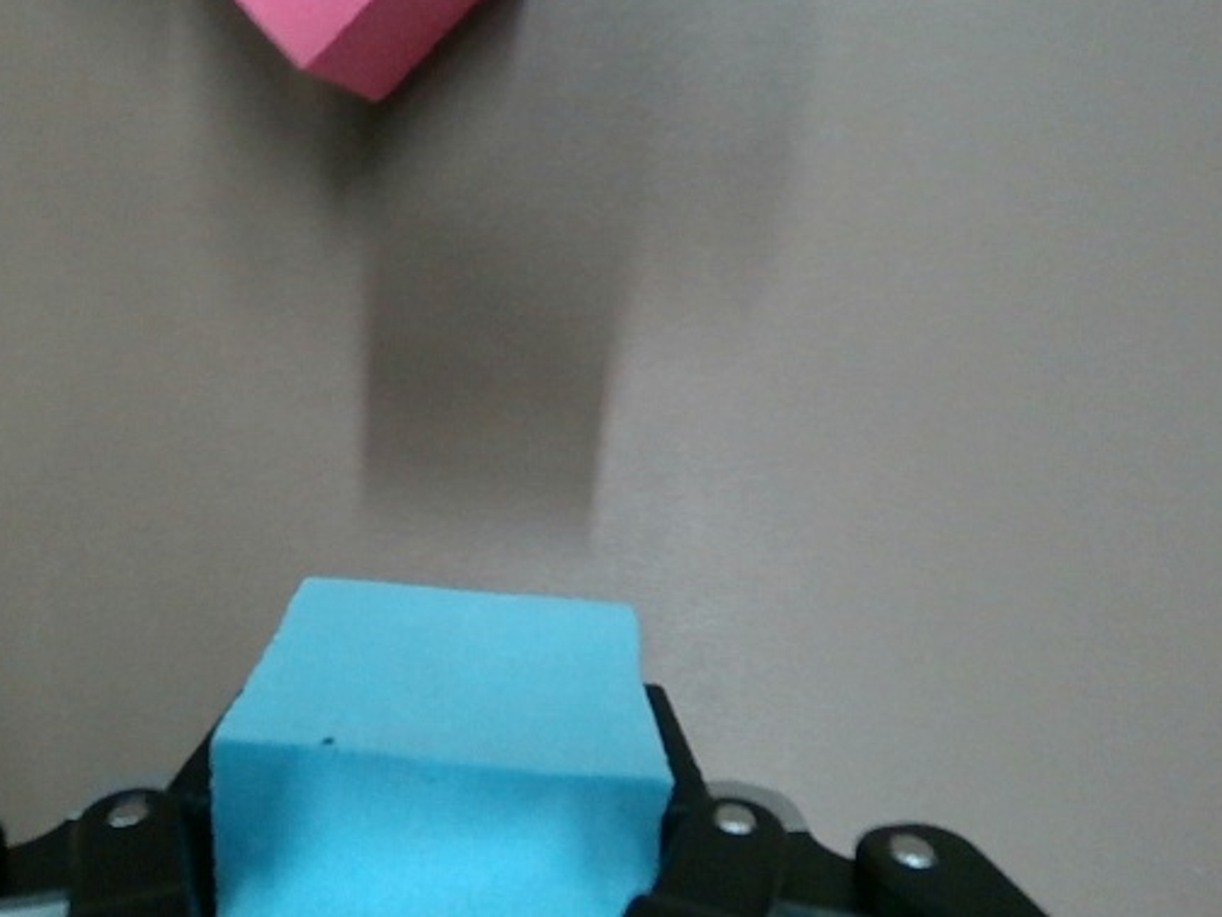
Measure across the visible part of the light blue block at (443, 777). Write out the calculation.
Physical span ≈ 5.8 cm
Edges: (214, 777), (670, 777)
Span in the image = 670 - 214 = 456 px
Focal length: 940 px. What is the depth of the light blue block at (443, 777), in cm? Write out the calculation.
Distance = focal length * physical span / span in the image = 940 * 5.8 / 456 = 12.0 cm
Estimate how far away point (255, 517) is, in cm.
26.5
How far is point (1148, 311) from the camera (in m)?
0.231
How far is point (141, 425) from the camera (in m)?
0.262
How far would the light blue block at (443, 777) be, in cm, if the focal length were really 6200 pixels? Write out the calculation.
Distance = focal length * physical span / span in the image = 6200 * 5.8 / 456 = 78.9 cm
